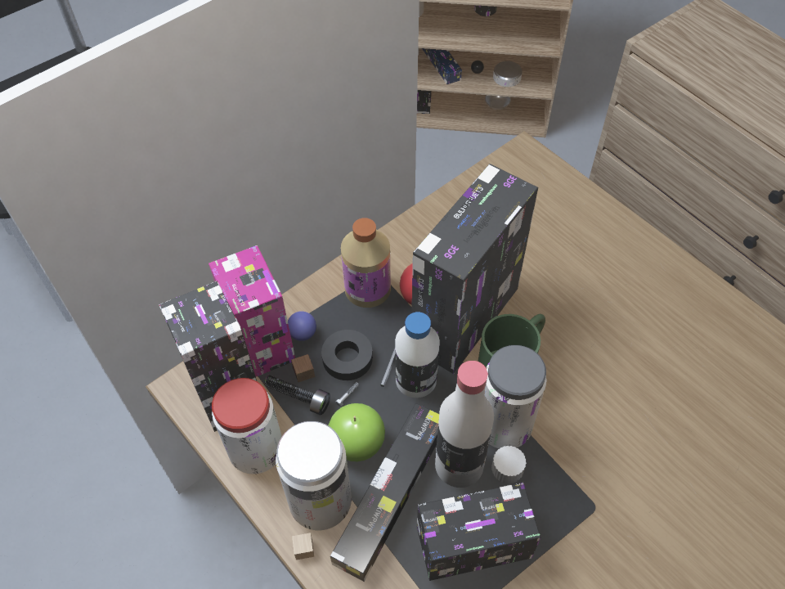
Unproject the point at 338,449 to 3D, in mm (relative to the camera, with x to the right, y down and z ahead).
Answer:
(-57, 164, 878)

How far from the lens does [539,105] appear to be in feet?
8.798

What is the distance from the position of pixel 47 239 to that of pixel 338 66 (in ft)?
1.743

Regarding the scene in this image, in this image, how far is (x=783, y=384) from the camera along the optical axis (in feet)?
3.571

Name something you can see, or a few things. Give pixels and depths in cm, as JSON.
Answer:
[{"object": "jar", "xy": [514, 393], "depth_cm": 91.8}, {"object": "block", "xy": [302, 546], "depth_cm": 95.2}]

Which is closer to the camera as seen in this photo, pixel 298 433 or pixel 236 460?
pixel 298 433

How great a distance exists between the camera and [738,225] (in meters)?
1.762

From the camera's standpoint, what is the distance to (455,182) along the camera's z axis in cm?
129.3

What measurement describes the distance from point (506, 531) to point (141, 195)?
73.6 cm

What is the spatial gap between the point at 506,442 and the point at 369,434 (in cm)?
16.9

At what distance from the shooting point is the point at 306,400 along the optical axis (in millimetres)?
1059

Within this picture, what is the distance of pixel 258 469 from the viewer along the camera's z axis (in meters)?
1.008

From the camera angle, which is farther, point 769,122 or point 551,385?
point 769,122

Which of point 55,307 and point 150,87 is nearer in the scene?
point 150,87

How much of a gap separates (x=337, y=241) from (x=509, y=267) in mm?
698

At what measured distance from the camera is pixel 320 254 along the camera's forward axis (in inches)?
66.95

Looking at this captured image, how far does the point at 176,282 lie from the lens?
144.5 centimetres

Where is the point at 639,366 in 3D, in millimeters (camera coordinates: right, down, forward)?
(329, 96, 1105)
